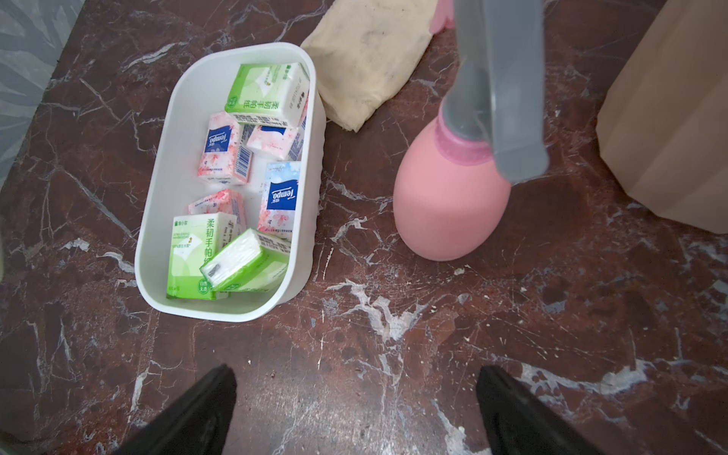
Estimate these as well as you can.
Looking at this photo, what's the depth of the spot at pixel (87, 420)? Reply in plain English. The spot at pixel (87, 420) has a depth from the camera of 29.2 cm.
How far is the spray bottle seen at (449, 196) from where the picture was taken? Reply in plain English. From the viewpoint of this photo, the spray bottle seen at (449, 196) is 13.6 cm away.
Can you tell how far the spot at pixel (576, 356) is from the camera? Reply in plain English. The camera is separated from the spot at pixel (576, 356) by 20.1 cm.
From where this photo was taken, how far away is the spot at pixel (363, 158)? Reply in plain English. The distance from the camera to the spot at pixel (363, 158) is 27.8 cm.
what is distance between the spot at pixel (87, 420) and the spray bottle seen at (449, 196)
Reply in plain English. The 3D distance between the spot at pixel (87, 420) and the spray bottle seen at (449, 196) comes to 44.8 cm.
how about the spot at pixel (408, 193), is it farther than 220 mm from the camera Nope.
